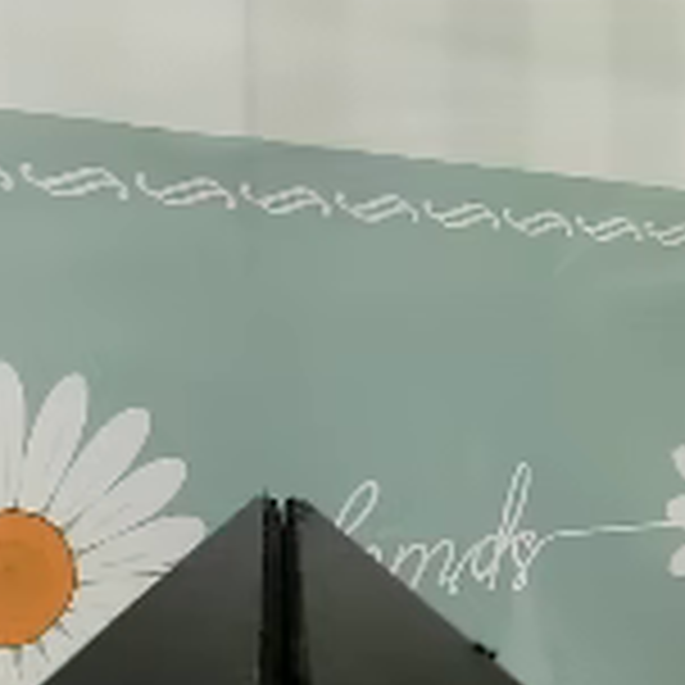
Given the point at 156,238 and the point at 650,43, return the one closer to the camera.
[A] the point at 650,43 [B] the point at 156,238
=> B
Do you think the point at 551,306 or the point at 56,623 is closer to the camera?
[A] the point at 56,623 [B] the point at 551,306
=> A
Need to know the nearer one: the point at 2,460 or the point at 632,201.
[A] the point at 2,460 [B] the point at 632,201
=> A
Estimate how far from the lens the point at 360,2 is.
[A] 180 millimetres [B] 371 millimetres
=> B
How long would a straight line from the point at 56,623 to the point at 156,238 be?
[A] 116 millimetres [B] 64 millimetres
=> A
